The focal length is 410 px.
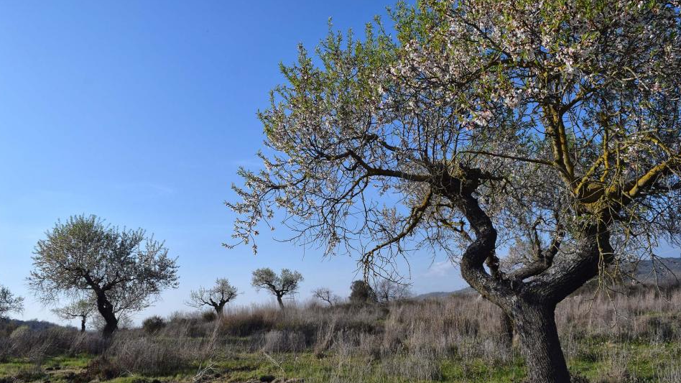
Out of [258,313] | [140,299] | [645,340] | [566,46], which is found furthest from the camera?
[140,299]

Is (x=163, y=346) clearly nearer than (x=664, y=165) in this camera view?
No

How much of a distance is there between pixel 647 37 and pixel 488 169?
4.67 metres

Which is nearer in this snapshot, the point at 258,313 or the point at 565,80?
the point at 565,80

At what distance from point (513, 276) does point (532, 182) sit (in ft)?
13.2

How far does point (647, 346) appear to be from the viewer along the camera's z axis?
36.4 feet

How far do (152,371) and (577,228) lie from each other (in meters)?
11.0

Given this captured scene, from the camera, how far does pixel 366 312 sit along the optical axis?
2359 cm

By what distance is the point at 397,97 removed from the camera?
6534 mm

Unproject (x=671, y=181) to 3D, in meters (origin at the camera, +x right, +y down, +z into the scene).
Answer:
(6.15, -0.19, 7.58)

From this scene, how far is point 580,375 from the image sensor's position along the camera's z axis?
309 inches

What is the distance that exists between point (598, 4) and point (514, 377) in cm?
716

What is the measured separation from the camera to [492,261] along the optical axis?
10.4 meters

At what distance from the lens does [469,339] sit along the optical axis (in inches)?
489

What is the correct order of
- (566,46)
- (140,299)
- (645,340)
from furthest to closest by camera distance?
(140,299), (645,340), (566,46)

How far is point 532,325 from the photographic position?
6237mm

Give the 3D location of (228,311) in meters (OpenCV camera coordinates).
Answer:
(-6.35, 6.77, 22.99)

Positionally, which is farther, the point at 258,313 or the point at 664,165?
the point at 258,313

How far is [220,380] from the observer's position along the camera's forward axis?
10.0m

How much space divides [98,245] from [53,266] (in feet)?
8.24

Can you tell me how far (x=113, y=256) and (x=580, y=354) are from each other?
1002 inches

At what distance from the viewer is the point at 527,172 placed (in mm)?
10140

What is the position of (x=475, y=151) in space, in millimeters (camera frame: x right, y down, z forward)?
(2118, -619, 6367)
